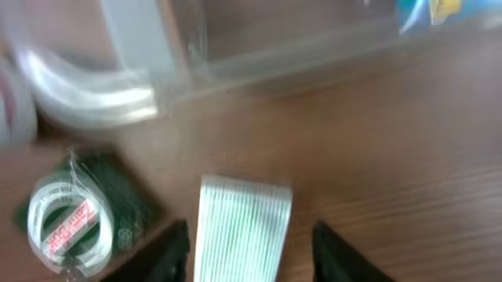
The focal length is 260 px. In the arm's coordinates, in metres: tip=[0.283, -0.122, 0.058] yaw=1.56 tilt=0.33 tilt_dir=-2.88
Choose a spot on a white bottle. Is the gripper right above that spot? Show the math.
White bottle: at (18, 116)
Going straight down, the gripper lands at: (260, 178)
Gap right in the image ~ -0.165 m
Gap up in the image ~ 0.038 m
Image right, in the arm's axes = (cos(yaw), sin(yaw)) = (cos(1.56), sin(1.56)) = (0.011, 1.000)
Image up, in the arm's axes = (-sin(yaw), cos(yaw)) = (-1.000, 0.011)
Move = gap right * image right + gap up * image up = -0.165 * (0.011, 1.000) + 0.038 * (-1.000, 0.011) = (-0.040, -0.165) m
Goal = tip + move = (0.283, -0.122) + (-0.040, -0.165) = (0.243, -0.287) m
Length of the move = sqrt((-0.040)**2 + (-0.165)**2) = 0.170 m
Lined up (within 0.02 m)? 0.170 >= 0.02, so no
